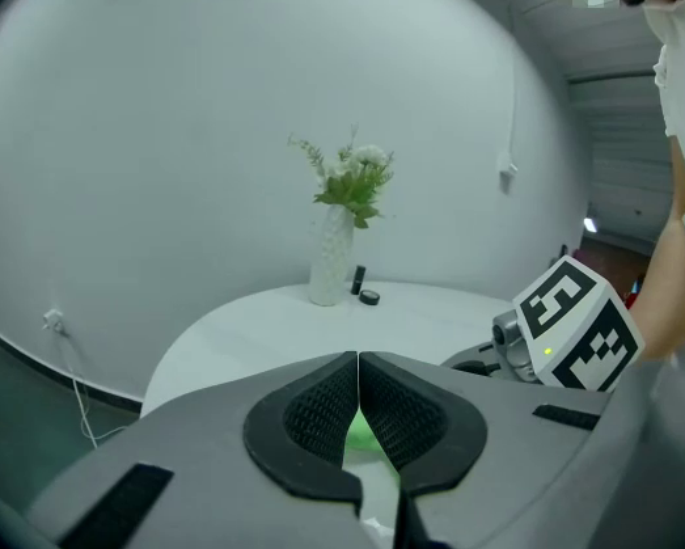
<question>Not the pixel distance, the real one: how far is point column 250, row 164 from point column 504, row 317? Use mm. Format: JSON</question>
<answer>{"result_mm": 563}</answer>
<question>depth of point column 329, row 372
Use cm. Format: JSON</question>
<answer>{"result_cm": 8.5}</answer>
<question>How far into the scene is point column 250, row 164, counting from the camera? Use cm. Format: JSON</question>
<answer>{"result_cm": 43.0}</answer>
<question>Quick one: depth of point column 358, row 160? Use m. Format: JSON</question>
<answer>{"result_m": 0.326}</answer>
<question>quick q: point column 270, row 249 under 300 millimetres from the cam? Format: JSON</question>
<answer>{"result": false}</answer>
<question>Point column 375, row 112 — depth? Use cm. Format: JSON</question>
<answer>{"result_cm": 45.3}</answer>
